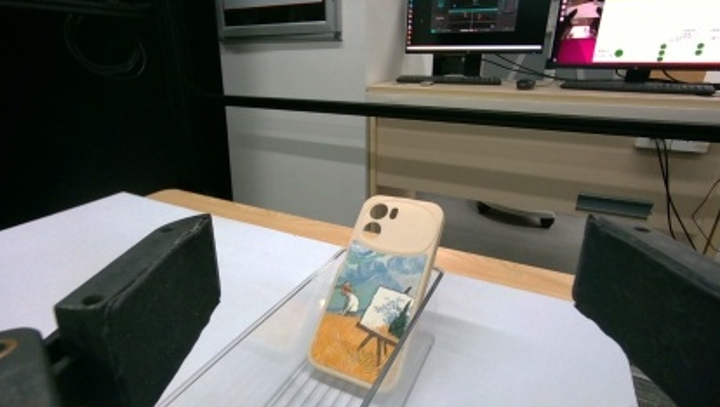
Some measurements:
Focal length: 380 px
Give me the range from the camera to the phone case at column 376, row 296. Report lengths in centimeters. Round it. Approximately 32 centimeters.
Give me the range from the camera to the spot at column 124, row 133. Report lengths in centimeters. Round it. Approximately 149 centimeters.
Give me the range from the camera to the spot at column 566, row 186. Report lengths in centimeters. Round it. Approximately 132 centimeters.
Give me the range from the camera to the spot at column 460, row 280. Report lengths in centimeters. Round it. Approximately 44 centimeters.
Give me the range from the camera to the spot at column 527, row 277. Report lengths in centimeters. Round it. Approximately 48 centimeters.
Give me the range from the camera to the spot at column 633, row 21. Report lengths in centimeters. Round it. Approximately 135 centimeters.
